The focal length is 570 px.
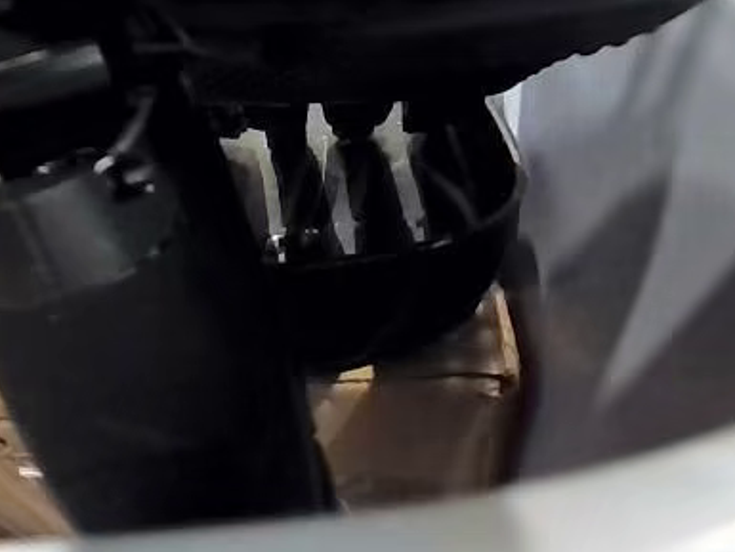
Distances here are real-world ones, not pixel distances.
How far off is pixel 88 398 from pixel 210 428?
0.014 meters

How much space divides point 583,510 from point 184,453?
4.7cm

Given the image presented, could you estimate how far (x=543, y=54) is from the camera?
7.2cm

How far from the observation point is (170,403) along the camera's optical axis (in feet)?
0.201

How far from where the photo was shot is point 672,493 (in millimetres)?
75

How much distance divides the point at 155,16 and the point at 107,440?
0.046 m

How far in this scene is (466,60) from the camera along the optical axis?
2.75 inches

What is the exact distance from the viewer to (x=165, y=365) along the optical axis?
0.059 meters

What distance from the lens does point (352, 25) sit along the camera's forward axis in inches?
2.39

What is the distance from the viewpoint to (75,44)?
54mm

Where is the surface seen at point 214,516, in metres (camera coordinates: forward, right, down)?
(0.072, -0.019, 0.030)

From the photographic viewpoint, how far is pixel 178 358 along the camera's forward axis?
6.0 cm

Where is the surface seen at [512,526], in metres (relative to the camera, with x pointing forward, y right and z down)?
(0.065, 0.015, 0.026)

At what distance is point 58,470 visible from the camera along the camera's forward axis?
6.2 centimetres

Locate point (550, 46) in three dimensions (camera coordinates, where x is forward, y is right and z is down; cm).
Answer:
(7.0, 2.2, -2.7)

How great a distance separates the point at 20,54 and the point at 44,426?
3.9 centimetres

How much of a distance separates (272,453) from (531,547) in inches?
1.22

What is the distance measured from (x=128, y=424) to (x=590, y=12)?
0.067 m
